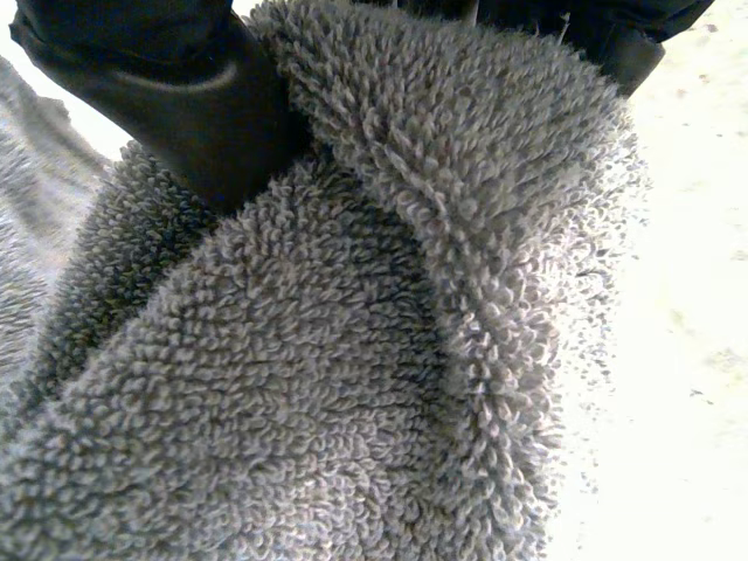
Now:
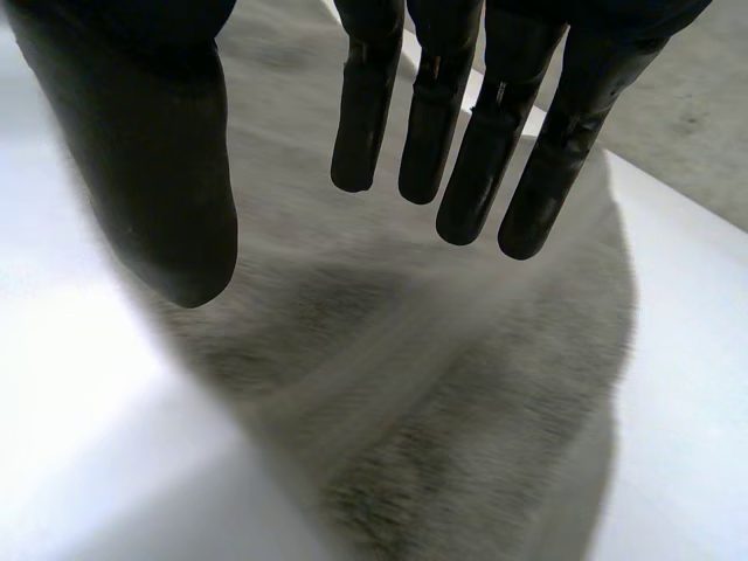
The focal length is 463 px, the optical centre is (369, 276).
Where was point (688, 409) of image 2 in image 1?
out of view
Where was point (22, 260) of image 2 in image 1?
out of view
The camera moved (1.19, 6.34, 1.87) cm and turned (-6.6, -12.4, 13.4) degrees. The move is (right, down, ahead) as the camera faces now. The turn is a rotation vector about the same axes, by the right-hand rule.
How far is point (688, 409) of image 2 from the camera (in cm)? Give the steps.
Match in image 1: out of view, so can't triangulate
Depth by eye ~ 27.6 cm
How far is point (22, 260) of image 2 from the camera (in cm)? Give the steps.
Match in image 1: out of view, so can't triangulate
Depth by eye ~ 21.5 cm
